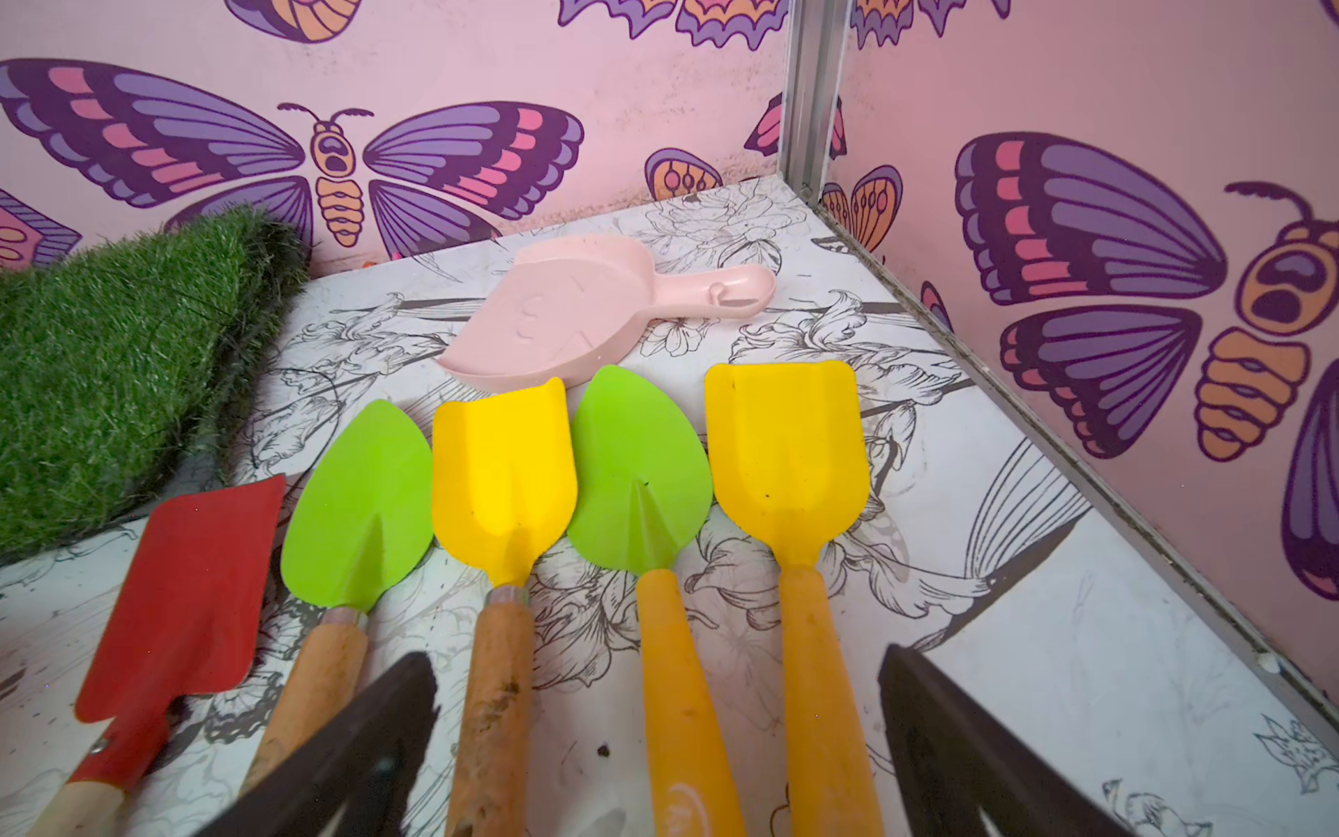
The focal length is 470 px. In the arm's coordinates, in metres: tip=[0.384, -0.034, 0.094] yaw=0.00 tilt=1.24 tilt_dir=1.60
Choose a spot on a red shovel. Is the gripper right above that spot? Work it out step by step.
Red shovel: pixel (178, 637)
Going straight down, the gripper lands at: (677, 746)
Gap right in the picture ~ -0.205 m
Gap up in the picture ~ 0.041 m
Picture right, in the arm's axes = (cos(yaw), sin(yaw)) = (cos(0.00), sin(0.00)) = (1.000, 0.000)
Picture up, in the arm's axes = (-sin(yaw), cos(yaw)) = (0.000, 1.000)
Move = gap right * picture right + gap up * picture up = -0.205 * (1.000, 0.000) + 0.041 * (0.000, 1.000) = (-0.205, 0.041) m
Goal = tip + move = (0.384, -0.034) + (-0.205, 0.041) = (0.179, 0.007) m
Length of the move = sqrt((-0.205)**2 + 0.041**2) = 0.209 m
Lined up (within 0.02 m)? 0.209 >= 0.02, so no
